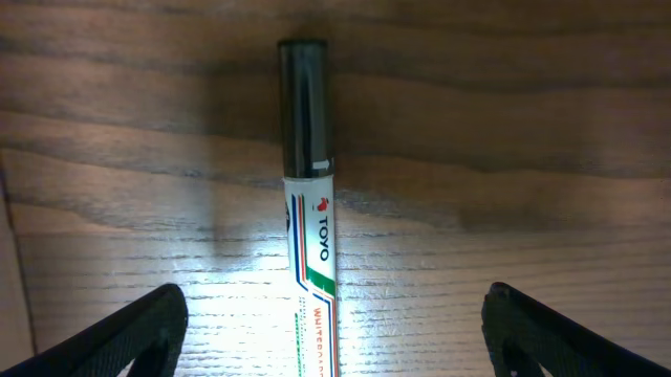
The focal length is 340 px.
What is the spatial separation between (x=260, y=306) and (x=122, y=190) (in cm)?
6.1

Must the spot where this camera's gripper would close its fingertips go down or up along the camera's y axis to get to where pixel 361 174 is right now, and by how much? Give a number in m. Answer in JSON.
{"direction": "up", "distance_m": 0.039}

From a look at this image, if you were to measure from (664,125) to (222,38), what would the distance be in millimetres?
145

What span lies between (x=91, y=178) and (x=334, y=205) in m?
0.08

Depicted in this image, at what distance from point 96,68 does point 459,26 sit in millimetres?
111

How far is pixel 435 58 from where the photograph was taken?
105 mm

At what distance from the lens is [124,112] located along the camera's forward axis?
105 millimetres

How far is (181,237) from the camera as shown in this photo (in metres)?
0.12

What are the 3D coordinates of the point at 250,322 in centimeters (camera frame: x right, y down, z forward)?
(-3.0, 4.9, 12.3)

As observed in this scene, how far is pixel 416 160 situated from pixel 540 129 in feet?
0.14

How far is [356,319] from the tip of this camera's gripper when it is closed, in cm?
3.4

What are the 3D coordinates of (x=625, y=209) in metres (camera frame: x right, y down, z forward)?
(0.103, 0.008, 0.118)

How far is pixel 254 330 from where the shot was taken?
0.407 ft

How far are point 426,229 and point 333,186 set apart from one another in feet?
0.12

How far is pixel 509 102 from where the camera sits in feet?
0.36

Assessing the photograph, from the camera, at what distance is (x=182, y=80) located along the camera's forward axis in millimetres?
104

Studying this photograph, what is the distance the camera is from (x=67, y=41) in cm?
10.0

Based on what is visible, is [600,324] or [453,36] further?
[600,324]

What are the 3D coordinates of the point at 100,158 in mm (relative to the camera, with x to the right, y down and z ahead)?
(-75, -9, 108)

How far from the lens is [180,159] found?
10.9cm

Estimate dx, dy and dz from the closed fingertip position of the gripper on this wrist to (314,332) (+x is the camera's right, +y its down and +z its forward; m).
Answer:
(-0.006, 0.012, 0.015)

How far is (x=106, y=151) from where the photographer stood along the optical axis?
0.11m

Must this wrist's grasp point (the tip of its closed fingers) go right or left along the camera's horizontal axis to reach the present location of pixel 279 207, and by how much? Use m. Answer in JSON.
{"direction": "left", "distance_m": 0.018}
